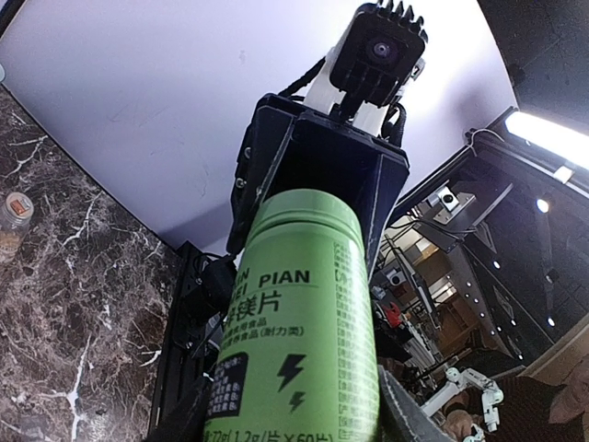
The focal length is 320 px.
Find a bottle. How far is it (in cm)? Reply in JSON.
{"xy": [295, 375], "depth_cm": 6.6}
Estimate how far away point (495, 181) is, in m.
0.649
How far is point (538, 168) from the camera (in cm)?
47.9
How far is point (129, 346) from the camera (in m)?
0.405
